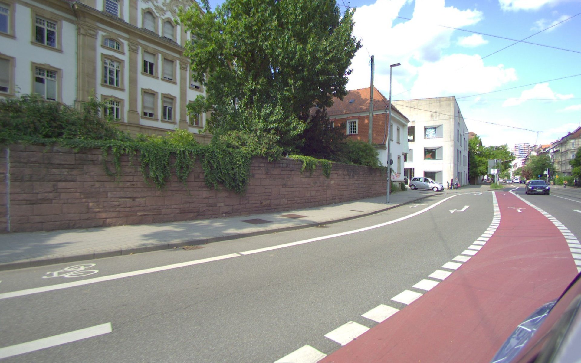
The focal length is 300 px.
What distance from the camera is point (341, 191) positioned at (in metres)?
18.6

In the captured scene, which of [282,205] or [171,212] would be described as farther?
[282,205]

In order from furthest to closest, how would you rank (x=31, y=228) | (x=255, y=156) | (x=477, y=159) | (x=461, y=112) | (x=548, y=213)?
(x=477, y=159), (x=461, y=112), (x=548, y=213), (x=255, y=156), (x=31, y=228)

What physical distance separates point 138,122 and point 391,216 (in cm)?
2652

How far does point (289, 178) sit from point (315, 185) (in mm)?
2327

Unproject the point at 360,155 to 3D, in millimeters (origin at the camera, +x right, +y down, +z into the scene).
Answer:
(5550, -1664, 22587)

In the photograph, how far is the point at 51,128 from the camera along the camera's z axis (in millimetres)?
8566

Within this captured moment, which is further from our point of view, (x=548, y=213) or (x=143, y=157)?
(x=548, y=213)

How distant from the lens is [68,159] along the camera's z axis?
27.7 ft

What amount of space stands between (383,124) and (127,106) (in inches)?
981

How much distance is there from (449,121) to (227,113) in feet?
133

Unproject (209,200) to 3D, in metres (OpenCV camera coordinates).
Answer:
(-2.81, 0.79, 10.98)

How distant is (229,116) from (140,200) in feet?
24.7

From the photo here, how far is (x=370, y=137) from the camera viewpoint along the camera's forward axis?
87.0 ft

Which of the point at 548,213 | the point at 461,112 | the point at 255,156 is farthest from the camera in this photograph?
the point at 461,112

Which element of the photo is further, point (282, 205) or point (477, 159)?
point (477, 159)

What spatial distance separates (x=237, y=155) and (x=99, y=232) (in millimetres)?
5160

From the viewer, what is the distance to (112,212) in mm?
9072

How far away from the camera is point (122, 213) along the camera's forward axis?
9211mm

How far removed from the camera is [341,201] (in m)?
18.6

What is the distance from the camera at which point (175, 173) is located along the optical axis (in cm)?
1010

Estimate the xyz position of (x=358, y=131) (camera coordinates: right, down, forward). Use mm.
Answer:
(7196, -4541, 30137)

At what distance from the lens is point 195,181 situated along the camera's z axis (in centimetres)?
1062
